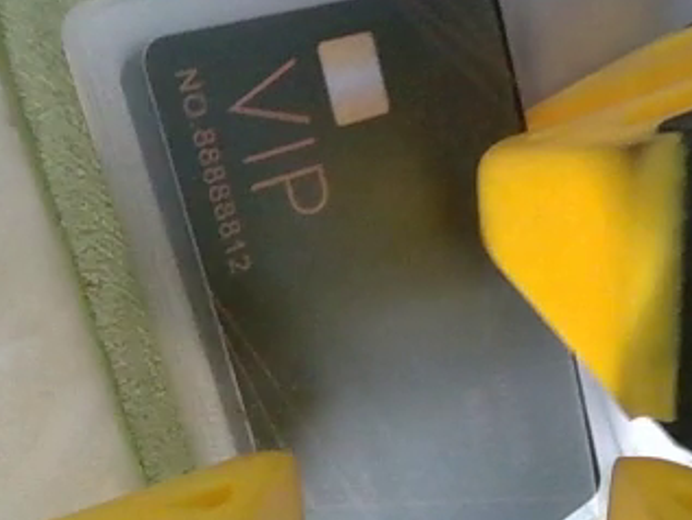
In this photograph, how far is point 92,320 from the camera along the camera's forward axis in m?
0.11

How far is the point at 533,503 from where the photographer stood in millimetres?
135

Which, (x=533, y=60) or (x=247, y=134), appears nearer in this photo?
(x=247, y=134)

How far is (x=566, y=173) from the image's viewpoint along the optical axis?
3.71 inches

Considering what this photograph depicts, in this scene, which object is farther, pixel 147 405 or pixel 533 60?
pixel 533 60

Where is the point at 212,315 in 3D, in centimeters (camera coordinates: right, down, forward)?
(-1.6, 0.7, 10.9)

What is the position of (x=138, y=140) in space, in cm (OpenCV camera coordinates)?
(-2.6, -1.5, 11.0)

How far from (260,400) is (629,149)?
56 millimetres

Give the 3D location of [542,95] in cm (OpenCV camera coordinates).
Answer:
(3.3, -2.8, 14.2)

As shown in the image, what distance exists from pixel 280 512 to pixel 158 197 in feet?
0.14

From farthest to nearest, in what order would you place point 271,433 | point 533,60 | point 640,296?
point 533,60 → point 271,433 → point 640,296

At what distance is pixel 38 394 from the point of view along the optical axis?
10.7 cm

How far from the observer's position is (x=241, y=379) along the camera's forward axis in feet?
0.36

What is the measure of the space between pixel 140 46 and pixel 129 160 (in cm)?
1.4

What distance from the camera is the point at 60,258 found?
107 millimetres

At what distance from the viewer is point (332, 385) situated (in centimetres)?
11.6

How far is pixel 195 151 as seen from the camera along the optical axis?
10.4 centimetres

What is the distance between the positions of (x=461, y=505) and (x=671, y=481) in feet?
0.17

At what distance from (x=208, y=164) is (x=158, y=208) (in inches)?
0.42

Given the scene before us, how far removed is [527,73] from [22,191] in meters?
0.08

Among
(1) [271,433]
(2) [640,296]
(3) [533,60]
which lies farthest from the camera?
(3) [533,60]

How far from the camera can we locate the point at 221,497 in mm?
85
